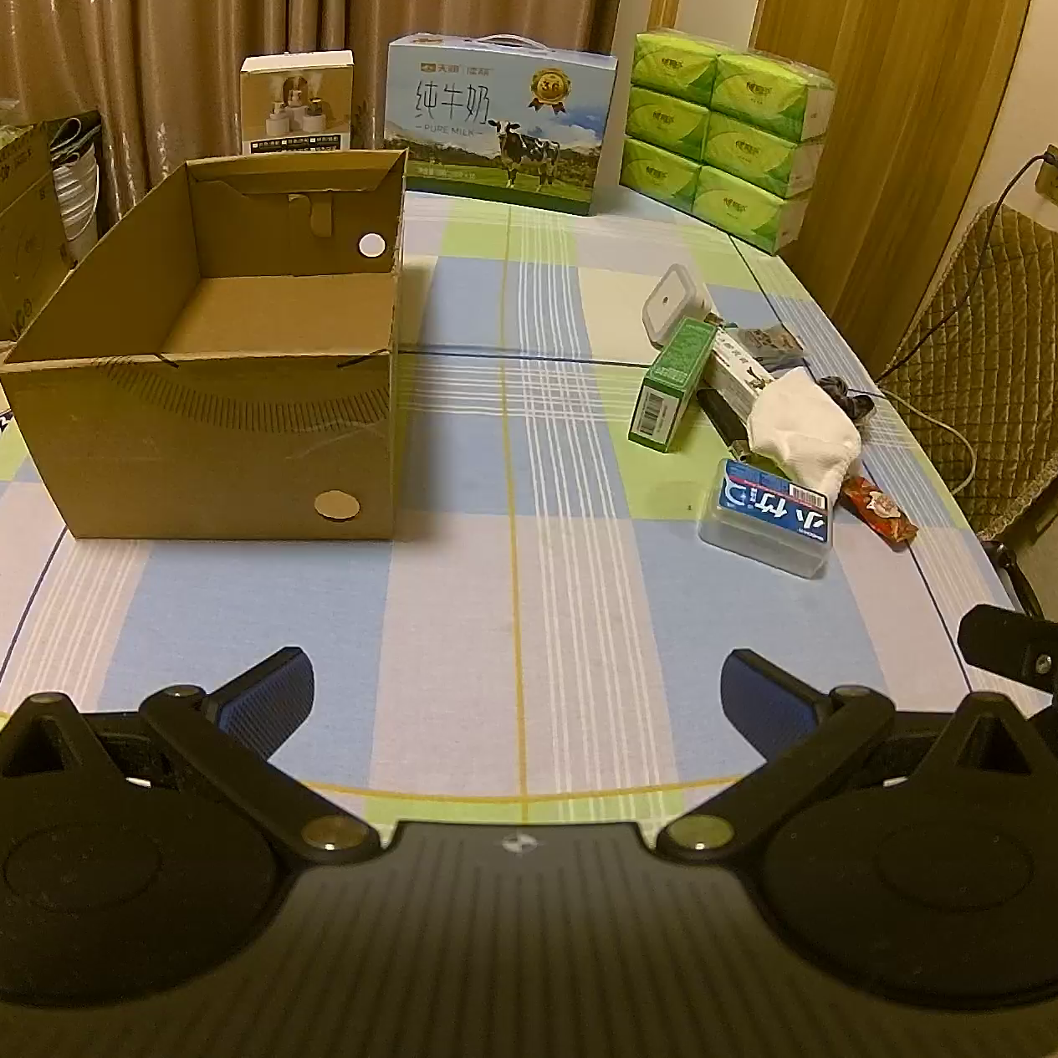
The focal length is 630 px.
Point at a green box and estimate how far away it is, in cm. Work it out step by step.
Position in the image: (672, 380)
Edge pixels: (646, 372), (694, 392)
Span in pixels = sqrt((694 - 646)**2 + (392 - 372)**2) = 52 px
Real span ~ 3.6 cm
Distance from the camera = focal length * real span / span in pixels = 630 * 3.6 / 52 = 43.6 cm
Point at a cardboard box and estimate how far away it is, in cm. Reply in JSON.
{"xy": [202, 380], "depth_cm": 25.6}
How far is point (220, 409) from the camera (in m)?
0.27
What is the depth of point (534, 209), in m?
0.73
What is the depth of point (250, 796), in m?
0.07
